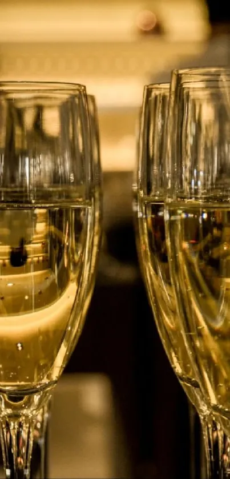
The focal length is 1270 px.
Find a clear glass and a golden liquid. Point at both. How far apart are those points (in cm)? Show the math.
Clear glass: pixel (99, 214), depth ~ 50.3 cm
Golden liquid: pixel (165, 296), depth ~ 49.3 cm
Difference across the image ~ 4.1 cm
Depth difference = 50.3 - 49.3 = 1.0 cm
Total distance = sqrt(difference across the image**2 + depth difference**2) = sqrt(4.1**2 + 1.0**2) = 4.2 cm
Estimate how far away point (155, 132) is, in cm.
51.7
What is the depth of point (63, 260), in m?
0.47
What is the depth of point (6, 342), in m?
0.47
